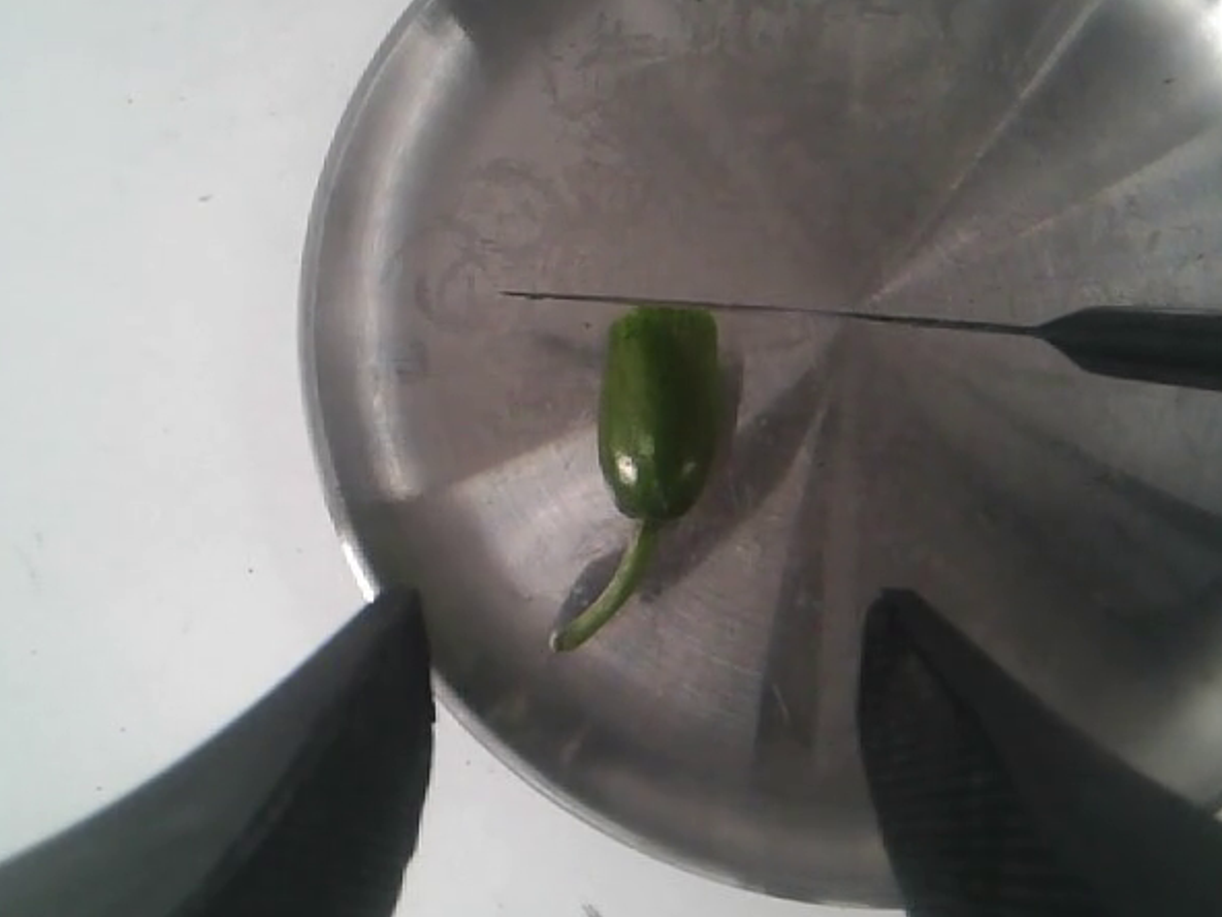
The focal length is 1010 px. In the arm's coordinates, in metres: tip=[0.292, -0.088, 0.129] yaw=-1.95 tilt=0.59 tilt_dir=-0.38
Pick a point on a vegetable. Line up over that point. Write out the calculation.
Vegetable: pixel (659, 414)
Where the gripper would land: (642, 647)
Offset right in the picture ≈ 0.004 m
Offset up in the picture ≈ 0.048 m
Picture right, in the arm's axes = (cos(yaw), sin(yaw)) = (cos(-1.95), sin(-1.95)) = (-0.370, -0.929)
Picture up, in the arm's axes = (-sin(yaw), cos(yaw)) = (0.929, -0.370)
Move = offset right * picture right + offset up * picture up = 0.004 * (-0.370, -0.929) + 0.048 * (0.929, -0.370) = (0.043, -0.021) m
Goal = tip + move = (0.292, -0.088) + (0.043, -0.021) = (0.335, -0.109) m
Distance to move = sqrt(0.043^2 + (-0.021)^2) = 0.048 m
Lined up to begin with (within 0.02 m)? 0.048 >= 0.02, so no
